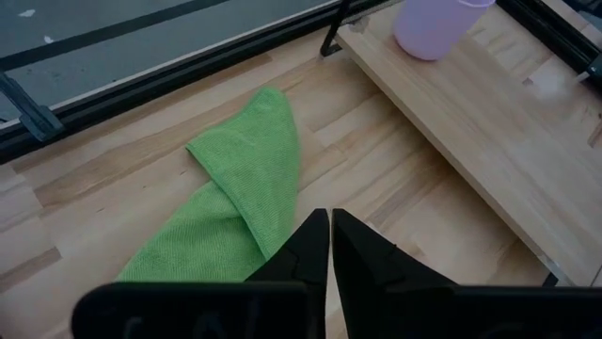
<question>Which lies at a shorter distance from the camera: the green cloth @ x=240, y=207 or the spot at x=429, y=57? Answer in JSON.</question>
<answer>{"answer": "green cloth @ x=240, y=207"}</answer>
<question>How far off is the spot at x=567, y=119 from whoever took this picture in cm? Round it. Answer in JSON.</question>
<answer>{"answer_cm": 50}</answer>
<question>The spot at x=55, y=240 or the spot at x=349, y=34, farther from camera? Answer in JSON.</question>
<answer>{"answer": "spot at x=349, y=34"}</answer>
